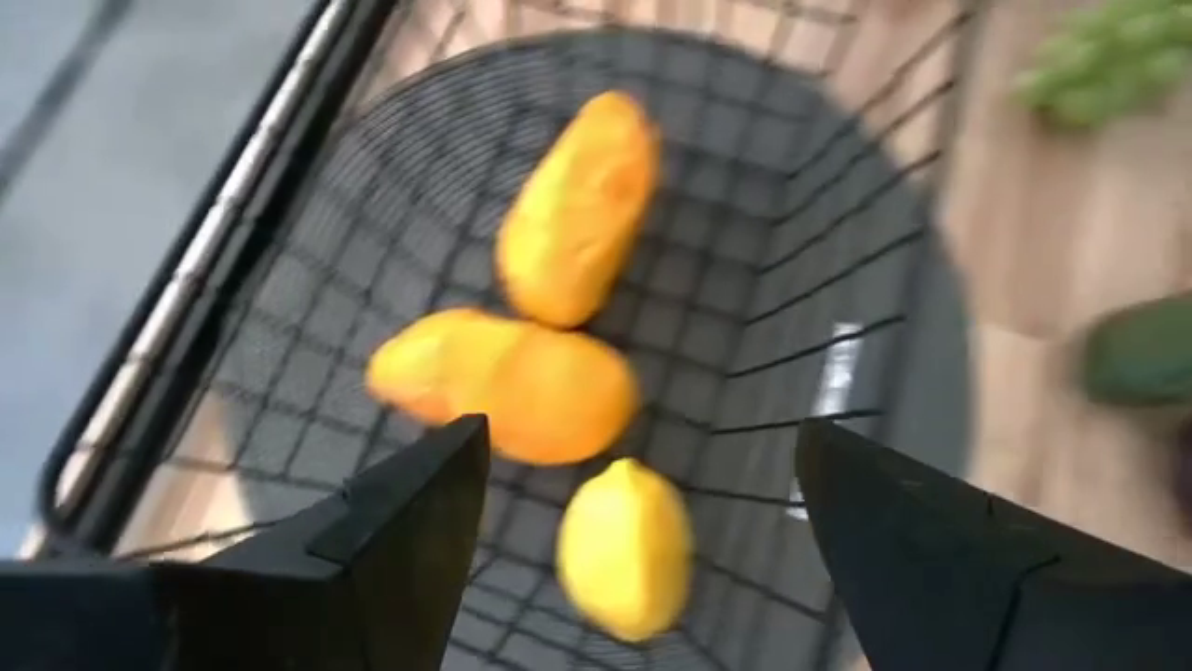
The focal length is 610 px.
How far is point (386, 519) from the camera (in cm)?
6.7
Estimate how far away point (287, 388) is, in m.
0.301
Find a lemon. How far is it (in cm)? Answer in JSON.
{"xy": [623, 558], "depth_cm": 23.2}
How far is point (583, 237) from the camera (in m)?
0.265
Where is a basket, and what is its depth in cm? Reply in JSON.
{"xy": [779, 317], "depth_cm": 30.0}
